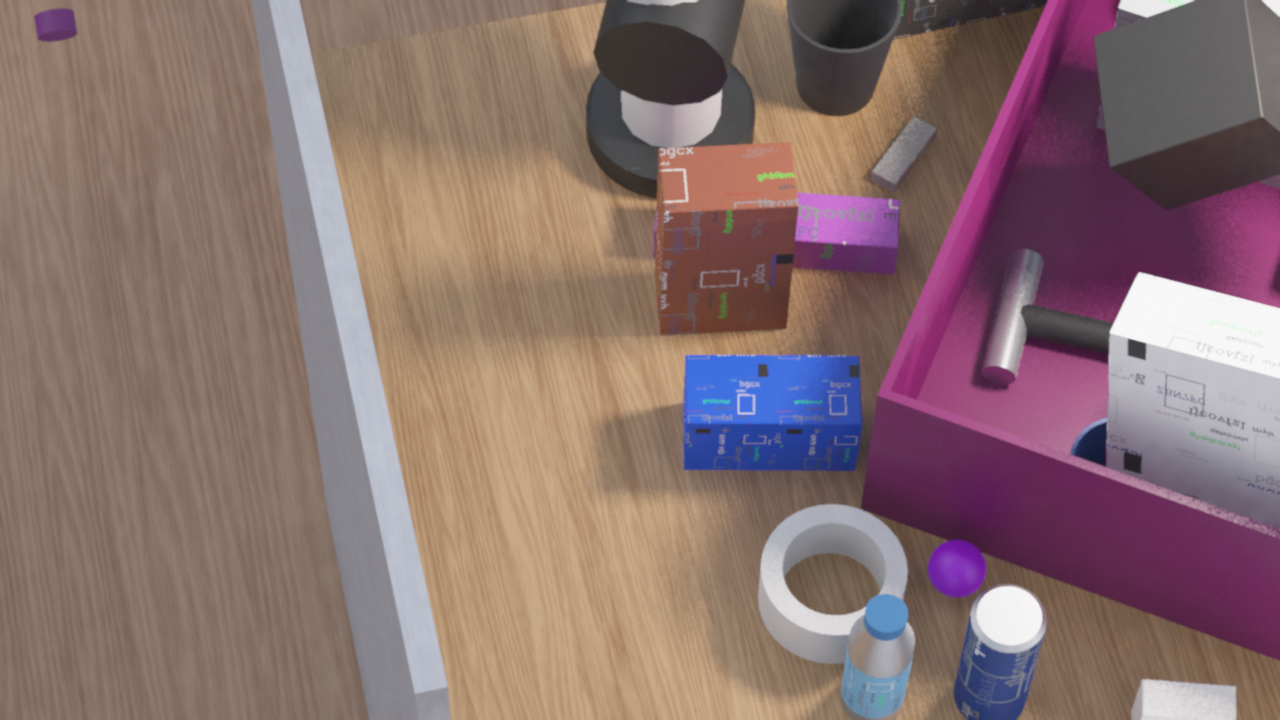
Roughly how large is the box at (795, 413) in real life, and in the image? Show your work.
Real size ≈ 13.2 cm
Endpoints: (683, 413), (861, 413)
Size in pixels = 861 − 683 = 178 px
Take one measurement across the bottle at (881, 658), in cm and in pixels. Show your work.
Real size ≈ 4.5 cm
Endpoints: (846, 652), (910, 663)
Size in pixels = √((910 − 846)² + (663 − 652)²) = 65 px
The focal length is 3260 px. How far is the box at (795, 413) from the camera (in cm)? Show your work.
Depth = focal length × real size ÷ size in pixels = 3260 × 13.2 ÷ 178 = 241.8 cm
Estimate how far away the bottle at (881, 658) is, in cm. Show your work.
Depth = focal length × real size ÷ size in pixels = 3260 × 4.5 ÷ 65 = 225.7 cm
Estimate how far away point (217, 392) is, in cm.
342.1
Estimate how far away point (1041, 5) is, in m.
2.70
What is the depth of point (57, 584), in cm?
330.3
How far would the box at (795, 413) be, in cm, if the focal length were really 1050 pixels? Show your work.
Depth = focal length × real size ÷ size in pixels = 1050 × 13.2 ÷ 178 = 77.9 cm
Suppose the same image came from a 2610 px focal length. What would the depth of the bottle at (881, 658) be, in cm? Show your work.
Depth = focal length × real size ÷ size in pixels = 2610 × 4.5 ÷ 65 = 180.7 cm
